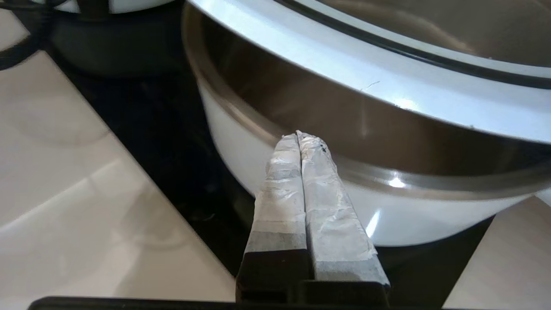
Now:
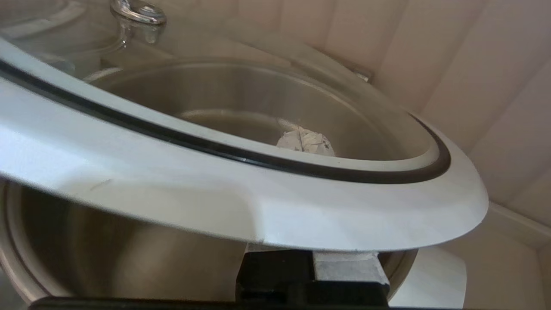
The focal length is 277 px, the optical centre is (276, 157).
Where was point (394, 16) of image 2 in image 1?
out of view
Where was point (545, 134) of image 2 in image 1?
out of view
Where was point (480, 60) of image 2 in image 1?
out of view
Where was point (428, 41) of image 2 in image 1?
out of view
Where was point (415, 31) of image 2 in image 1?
out of view
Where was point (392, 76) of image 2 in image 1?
out of view
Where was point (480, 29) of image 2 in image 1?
out of view
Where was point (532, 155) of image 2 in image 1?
out of view
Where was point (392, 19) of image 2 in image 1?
out of view
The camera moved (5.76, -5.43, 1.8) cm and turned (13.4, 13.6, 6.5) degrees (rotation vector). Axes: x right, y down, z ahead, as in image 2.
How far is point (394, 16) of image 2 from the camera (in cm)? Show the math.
Match in image 1: out of view, so can't triangulate
Depth by eye ≈ 30.8 cm
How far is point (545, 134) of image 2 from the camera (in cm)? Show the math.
Match in image 1: out of view, so can't triangulate
Depth by eye ≈ 29.1 cm
